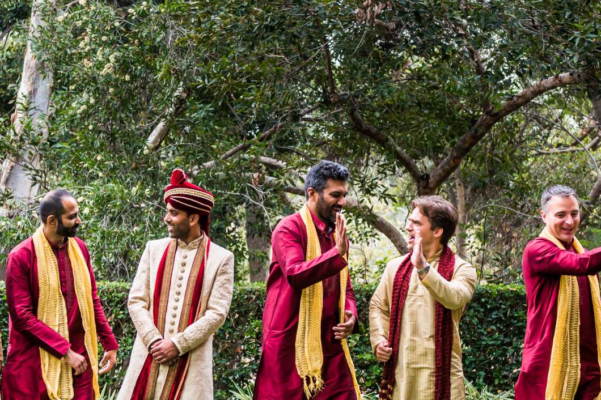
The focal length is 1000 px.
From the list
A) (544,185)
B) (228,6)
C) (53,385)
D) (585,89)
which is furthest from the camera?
(544,185)

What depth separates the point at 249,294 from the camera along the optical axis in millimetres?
10691

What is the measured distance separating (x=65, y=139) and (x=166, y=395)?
282 inches

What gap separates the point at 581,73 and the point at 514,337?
3185 mm

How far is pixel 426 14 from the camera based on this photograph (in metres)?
10.1

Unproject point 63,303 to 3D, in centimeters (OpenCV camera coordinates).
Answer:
(-152, 67, 634)

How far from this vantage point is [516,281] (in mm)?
13467

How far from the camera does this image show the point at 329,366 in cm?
623

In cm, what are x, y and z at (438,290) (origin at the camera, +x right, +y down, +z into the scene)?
(81, 54, 597)

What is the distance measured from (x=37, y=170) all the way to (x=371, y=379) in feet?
16.7

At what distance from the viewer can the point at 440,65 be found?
39.2 ft

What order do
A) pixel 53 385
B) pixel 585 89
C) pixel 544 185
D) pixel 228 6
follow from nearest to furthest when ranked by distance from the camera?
pixel 53 385
pixel 228 6
pixel 585 89
pixel 544 185

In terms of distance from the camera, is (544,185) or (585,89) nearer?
(585,89)

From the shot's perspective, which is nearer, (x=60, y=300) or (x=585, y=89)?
(x=60, y=300)

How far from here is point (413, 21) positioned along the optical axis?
10.2 meters

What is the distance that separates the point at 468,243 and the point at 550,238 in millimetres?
12928

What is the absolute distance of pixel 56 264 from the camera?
6.38 meters

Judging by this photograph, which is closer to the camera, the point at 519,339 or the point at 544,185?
the point at 519,339

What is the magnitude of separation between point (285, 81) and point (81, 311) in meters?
5.18

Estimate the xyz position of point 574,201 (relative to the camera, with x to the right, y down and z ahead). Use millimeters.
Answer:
(1695, 9, 6303)

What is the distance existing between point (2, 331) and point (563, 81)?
6507 mm

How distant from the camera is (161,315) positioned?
6259 millimetres

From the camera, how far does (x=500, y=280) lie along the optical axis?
571 inches
